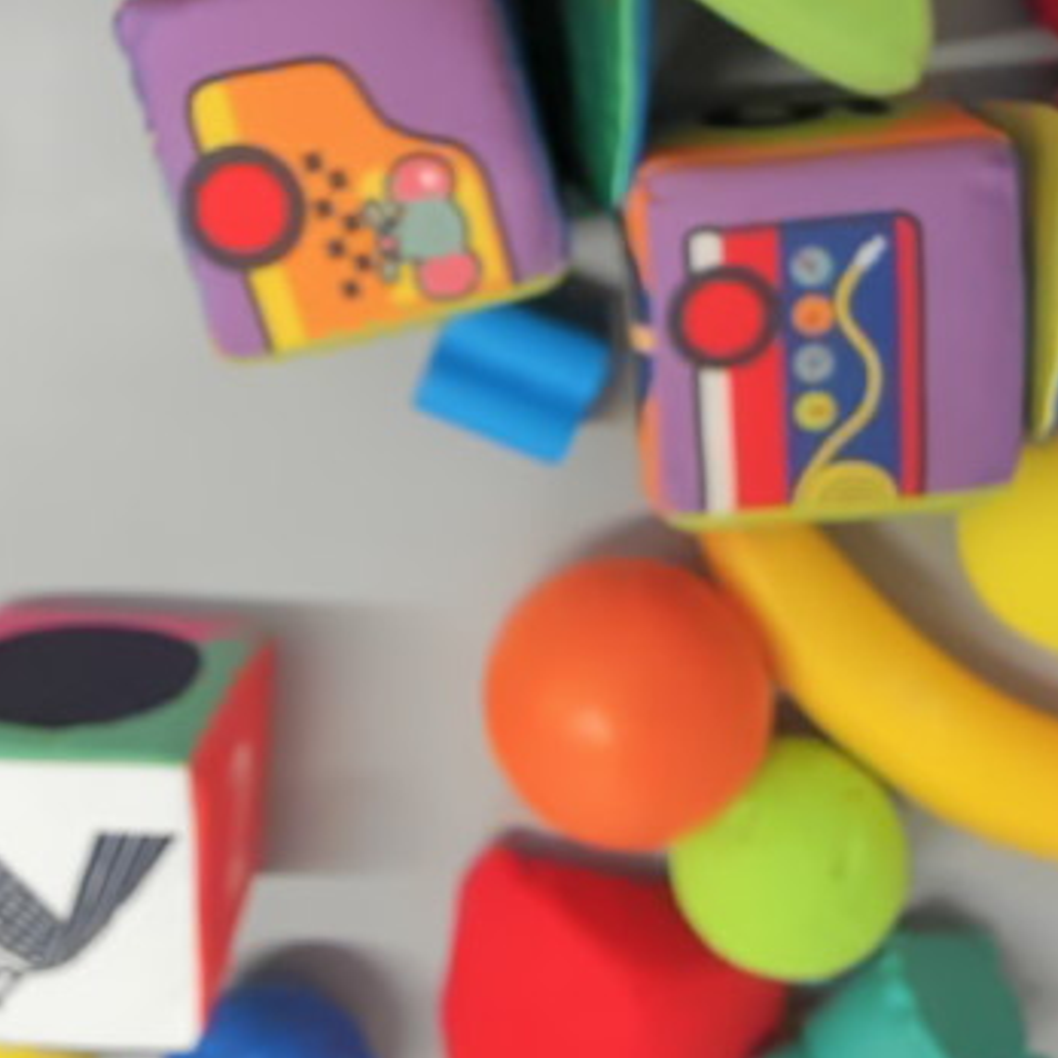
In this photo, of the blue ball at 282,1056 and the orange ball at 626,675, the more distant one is the blue ball.
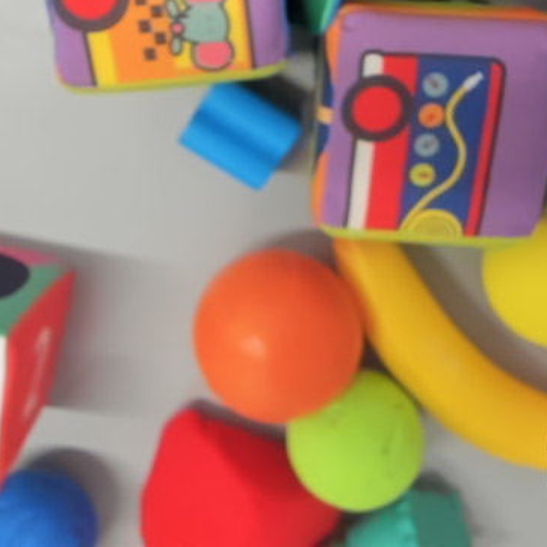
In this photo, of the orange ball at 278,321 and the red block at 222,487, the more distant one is the red block.
